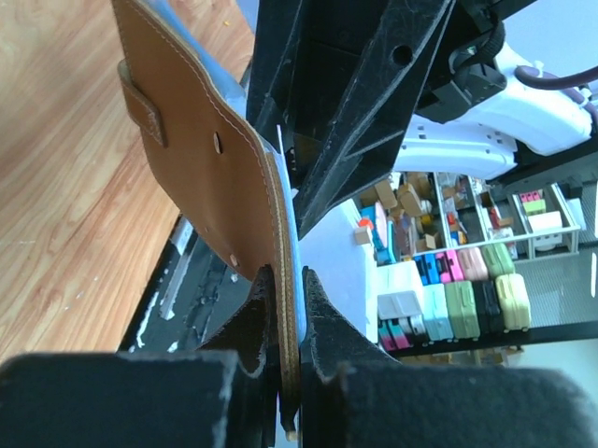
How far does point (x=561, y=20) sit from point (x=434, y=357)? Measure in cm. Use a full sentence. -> The segment joining point (x=434, y=357) and point (x=561, y=20) has a length of 404.5 centimeters.
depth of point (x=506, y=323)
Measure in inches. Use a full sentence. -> Point (x=506, y=323) sits 155.8 inches from the camera.
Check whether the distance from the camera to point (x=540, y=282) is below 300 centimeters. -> no
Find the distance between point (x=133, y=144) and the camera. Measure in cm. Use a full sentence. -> Along the camera's viewing axis, point (x=133, y=144) is 32.7 centimeters out.
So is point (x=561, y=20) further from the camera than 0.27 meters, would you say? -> yes
